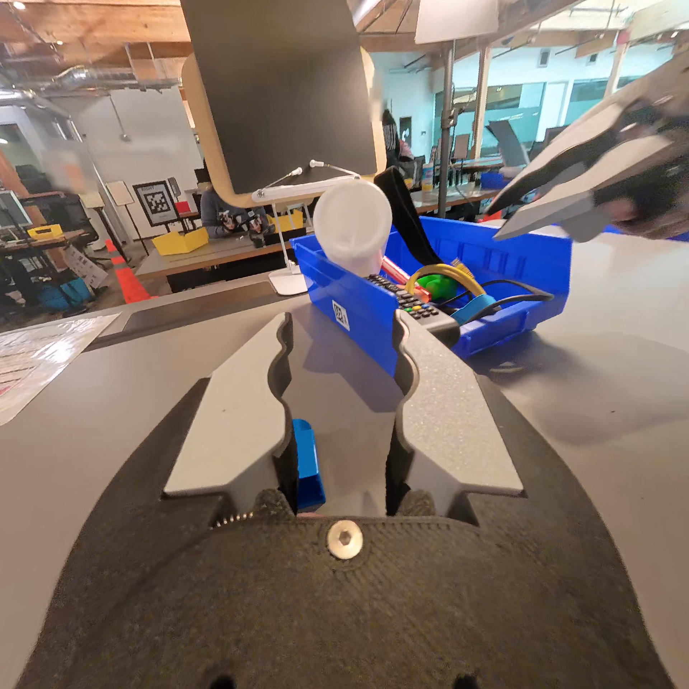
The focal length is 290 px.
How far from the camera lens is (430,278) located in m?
0.431

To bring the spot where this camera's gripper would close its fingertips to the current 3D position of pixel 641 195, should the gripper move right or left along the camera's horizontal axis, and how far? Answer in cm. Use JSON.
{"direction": "right", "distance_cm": 19.8}

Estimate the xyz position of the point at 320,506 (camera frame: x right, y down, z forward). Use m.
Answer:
(-0.016, 0.108, 0.193)

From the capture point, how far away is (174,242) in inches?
68.98

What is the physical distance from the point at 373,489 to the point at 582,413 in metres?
0.180

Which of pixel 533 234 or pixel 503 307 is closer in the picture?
pixel 533 234

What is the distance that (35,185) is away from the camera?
183.62 inches

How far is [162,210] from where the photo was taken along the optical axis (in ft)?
7.898

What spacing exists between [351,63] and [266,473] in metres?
0.716

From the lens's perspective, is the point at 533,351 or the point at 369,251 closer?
the point at 369,251

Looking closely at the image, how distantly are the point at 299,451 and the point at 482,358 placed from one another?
8.49 inches

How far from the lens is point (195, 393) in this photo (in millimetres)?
87

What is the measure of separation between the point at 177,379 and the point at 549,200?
0.397 meters

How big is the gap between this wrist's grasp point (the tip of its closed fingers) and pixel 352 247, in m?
0.133

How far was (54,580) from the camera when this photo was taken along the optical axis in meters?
0.174

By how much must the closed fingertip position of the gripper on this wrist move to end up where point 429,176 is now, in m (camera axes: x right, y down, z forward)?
(0.721, -1.416, 2.304)

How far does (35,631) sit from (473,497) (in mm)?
245

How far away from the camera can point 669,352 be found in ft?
0.916

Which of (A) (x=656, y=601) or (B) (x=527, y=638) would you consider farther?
(A) (x=656, y=601)

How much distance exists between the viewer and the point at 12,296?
3.327 metres

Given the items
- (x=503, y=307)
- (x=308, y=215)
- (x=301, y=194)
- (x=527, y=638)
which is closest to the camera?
(x=527, y=638)

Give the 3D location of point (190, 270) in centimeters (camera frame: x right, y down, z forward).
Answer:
(-82.2, -39.6, 154.4)

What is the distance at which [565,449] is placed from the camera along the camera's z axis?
0.678ft

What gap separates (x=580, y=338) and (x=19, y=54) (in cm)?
757.7

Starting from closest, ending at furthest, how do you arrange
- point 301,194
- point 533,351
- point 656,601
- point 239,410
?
point 239,410 < point 656,601 < point 533,351 < point 301,194

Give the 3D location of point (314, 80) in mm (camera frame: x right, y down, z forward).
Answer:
(-54, -478, 523)

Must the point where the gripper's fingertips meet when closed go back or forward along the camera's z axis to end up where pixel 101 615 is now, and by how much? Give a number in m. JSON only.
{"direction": "back", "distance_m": 0.107}
